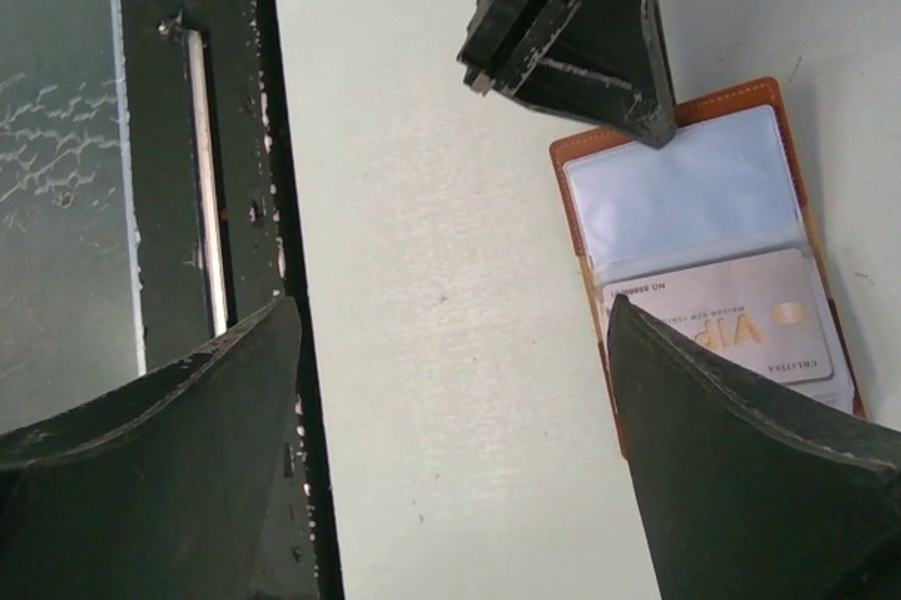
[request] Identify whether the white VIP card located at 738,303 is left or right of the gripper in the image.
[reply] That's right.
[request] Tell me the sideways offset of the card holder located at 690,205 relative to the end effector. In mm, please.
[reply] From here, 106 mm right.
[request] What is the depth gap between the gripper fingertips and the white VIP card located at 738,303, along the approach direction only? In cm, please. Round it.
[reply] Roughly 7 cm ahead of the tips.
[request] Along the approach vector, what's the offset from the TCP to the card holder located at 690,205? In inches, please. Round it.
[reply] Looks like 4 in.
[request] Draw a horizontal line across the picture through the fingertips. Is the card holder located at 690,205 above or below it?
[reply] The card holder located at 690,205 appears above the fingertips in the picture.
